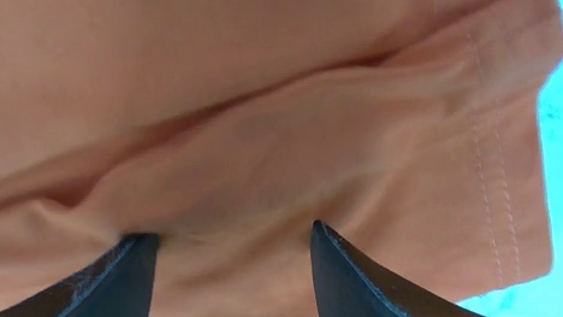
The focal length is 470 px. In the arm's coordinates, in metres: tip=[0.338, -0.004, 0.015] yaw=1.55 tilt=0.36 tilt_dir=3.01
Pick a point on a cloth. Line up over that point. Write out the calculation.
Cloth: pixel (217, 65)
Where the gripper would land: (231, 238)
Error right in the image ≈ -0.003 m
Error up in the image ≈ 0.054 m
Image right, in the arm's axes = (cos(yaw), sin(yaw)) = (cos(1.55), sin(1.55)) = (0.021, 1.000)
Image up, in the arm's axes = (-sin(yaw), cos(yaw)) = (-1.000, 0.021)
Move = error right * image right + error up * image up = -0.003 * (0.021, 1.000) + 0.054 * (-1.000, 0.021) = (-0.054, -0.002) m
Target = tip + move = (0.338, -0.004) + (-0.054, -0.002) = (0.284, -0.006) m
Distance to move = sqrt((-0.054)^2 + (-0.002)^2) = 0.054 m
Lined up already (within 0.02 m)? 0.054 >= 0.02, so no
